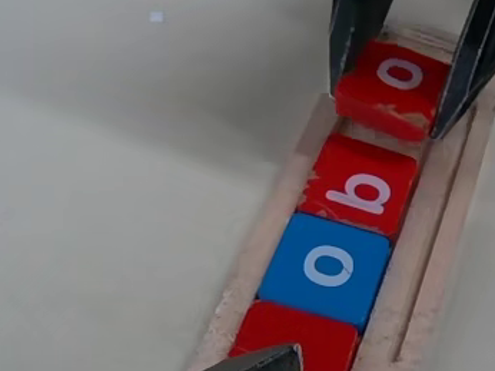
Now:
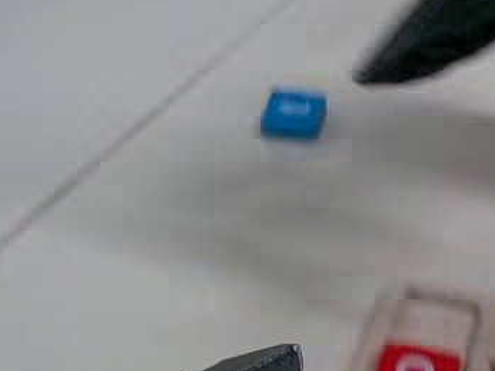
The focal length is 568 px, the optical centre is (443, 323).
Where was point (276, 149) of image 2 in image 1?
out of view
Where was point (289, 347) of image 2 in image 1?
on the gripper
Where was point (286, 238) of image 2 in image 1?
out of view
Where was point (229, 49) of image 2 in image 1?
out of view
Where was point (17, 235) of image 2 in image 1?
out of view
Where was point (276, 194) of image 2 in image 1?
out of view
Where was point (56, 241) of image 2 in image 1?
out of view
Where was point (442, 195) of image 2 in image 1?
out of view
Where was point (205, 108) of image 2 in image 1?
out of view
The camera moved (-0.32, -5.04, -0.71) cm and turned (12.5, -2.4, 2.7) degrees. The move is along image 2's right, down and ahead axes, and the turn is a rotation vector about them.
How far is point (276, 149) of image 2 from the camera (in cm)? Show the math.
Same point in image 1: out of view, so can't triangulate
Depth by eye ≈ 30.1 cm
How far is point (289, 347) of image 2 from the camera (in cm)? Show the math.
Same point in image 1: it moves with the camera, so can't triangulate
Depth by eye ≈ 10.3 cm
